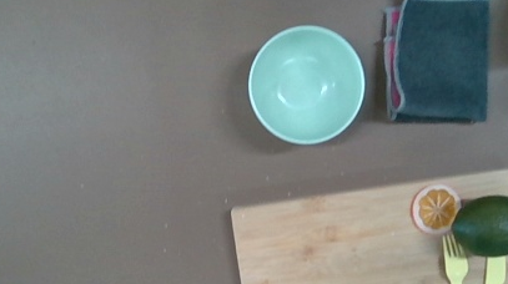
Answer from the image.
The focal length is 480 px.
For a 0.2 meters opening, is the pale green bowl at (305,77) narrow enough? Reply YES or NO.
YES

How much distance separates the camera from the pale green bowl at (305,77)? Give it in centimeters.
About 53.5 centimeters.

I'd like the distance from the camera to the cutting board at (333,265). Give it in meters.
Roughly 0.560 meters from the viewpoint.

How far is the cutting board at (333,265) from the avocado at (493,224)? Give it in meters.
Close to 0.176 meters.

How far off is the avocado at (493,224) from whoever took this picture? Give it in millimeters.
Somewhere near 501 millimeters.

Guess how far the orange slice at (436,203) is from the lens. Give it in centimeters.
Close to 55.1 centimeters.

